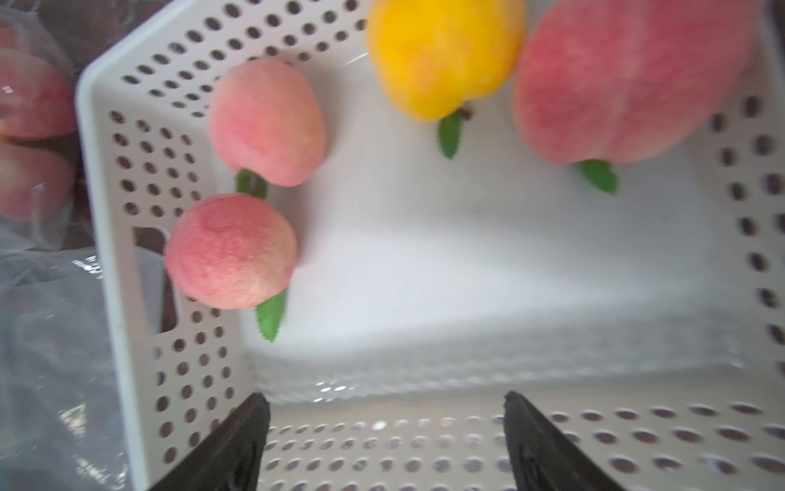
To push the red peach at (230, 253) off the nearer of the photo's left and right edges, which side of it do I poke, left or right? right
Between the red peach and the image centre, which has the larger pixel x-coordinate, the object or the centre? the centre
